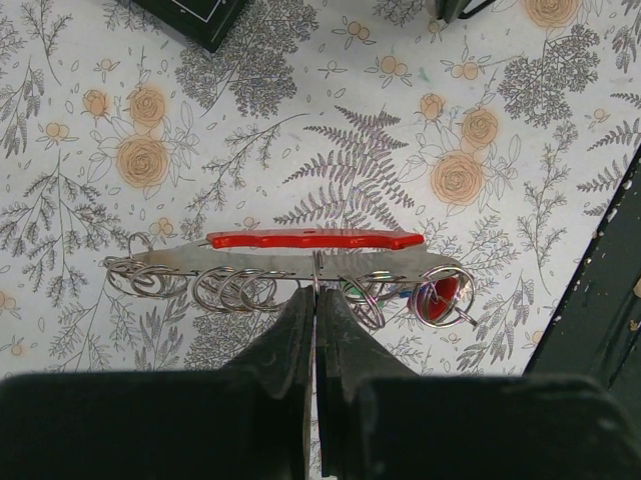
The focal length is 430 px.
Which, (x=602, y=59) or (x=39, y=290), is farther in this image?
(x=39, y=290)

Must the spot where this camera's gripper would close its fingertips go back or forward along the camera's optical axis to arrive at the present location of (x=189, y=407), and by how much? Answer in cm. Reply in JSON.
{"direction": "back", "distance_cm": 11.8}

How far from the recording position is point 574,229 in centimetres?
32.2

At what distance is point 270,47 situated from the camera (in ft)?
1.05

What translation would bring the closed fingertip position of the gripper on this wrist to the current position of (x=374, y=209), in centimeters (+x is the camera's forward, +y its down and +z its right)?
(17.6, -4.3, 4.0)

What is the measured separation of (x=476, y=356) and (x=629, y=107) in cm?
22.0

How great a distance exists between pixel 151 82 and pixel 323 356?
0.995 feet

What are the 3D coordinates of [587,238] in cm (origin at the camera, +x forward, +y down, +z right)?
(32.2, -0.1, 20.3)

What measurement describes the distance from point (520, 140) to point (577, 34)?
0.09 meters

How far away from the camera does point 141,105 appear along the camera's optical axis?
32.5cm

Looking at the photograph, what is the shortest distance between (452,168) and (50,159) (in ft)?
1.00

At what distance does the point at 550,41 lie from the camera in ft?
1.03

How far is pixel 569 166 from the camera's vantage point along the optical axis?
0.32 m

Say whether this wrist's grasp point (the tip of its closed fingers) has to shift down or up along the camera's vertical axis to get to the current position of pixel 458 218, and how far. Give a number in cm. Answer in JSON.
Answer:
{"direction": "up", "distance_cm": 3.7}

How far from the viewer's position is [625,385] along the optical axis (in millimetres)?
323

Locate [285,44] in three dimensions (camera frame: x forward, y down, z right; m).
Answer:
(0.320, -0.145, -0.026)

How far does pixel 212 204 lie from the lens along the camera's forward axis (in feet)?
1.07

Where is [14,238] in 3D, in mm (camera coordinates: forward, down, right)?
(333, -1, -236)

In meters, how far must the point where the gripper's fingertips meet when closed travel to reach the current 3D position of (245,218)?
0.19

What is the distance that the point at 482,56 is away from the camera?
0.32m

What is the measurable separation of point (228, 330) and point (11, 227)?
0.609 ft

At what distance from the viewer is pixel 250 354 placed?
8.7 centimetres

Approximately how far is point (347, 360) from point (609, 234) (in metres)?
0.32
